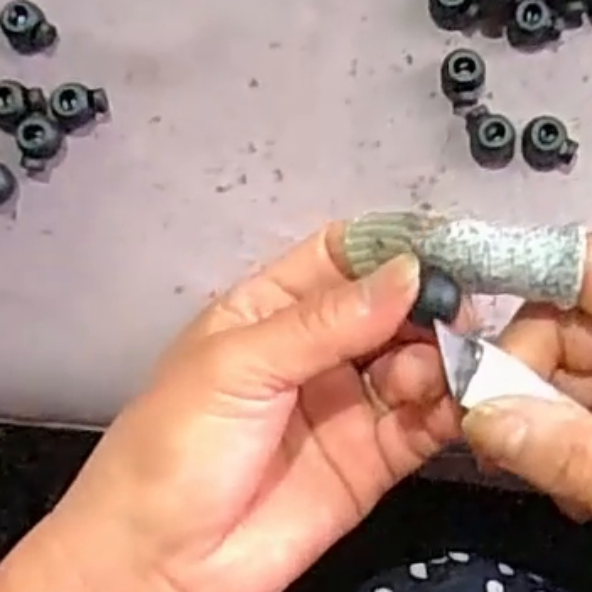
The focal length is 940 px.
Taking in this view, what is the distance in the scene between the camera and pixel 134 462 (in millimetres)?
252

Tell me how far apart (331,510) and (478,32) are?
18.2 cm

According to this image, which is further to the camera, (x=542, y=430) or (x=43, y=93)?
(x=43, y=93)

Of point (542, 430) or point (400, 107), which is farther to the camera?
point (400, 107)

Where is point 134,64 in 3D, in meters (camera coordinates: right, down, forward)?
(-0.060, -0.086, 0.353)

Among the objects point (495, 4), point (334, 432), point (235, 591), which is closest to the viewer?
point (235, 591)

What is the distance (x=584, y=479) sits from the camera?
8.96 inches

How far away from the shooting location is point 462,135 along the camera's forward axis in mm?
337

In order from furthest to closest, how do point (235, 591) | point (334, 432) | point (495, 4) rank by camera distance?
1. point (495, 4)
2. point (334, 432)
3. point (235, 591)

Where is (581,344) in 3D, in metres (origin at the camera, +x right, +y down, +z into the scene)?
(0.080, 0.014, 0.258)

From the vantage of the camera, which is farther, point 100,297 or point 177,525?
point 100,297

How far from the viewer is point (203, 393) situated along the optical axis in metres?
0.249

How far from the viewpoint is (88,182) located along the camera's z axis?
35.1 cm

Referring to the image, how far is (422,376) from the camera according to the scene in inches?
9.75

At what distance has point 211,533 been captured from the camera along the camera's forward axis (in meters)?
0.254

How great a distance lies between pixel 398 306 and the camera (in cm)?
24.6

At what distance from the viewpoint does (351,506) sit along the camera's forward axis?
0.280m

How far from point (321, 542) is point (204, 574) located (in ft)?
0.119

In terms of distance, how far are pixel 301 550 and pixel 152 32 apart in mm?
198

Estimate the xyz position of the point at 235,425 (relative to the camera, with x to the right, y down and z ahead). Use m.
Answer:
(-0.016, 0.034, 0.251)

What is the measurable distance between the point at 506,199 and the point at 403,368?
11.1 centimetres

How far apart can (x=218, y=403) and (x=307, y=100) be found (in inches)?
5.53

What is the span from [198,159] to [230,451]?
5.21 inches
